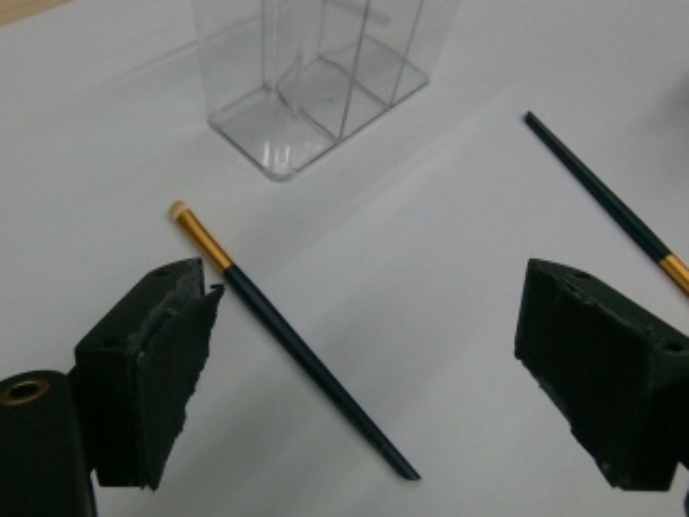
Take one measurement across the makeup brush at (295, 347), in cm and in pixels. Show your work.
Real span ≈ 15.0 cm
Edge pixels: (173, 206), (410, 479)
Span in the image = √((410 − 173)² + (479 − 206)²) = 362 px
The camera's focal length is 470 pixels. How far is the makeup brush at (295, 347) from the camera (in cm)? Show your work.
Depth = focal length × real span ÷ span in the image = 470 × 15.0 ÷ 362 = 19.5 cm
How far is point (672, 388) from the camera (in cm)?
6.8
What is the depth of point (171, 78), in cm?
26.0
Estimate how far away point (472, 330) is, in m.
0.202
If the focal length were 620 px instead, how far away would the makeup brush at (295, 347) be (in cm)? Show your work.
Depth = focal length × real span ÷ span in the image = 620 × 15.0 ÷ 362 = 25.7 cm
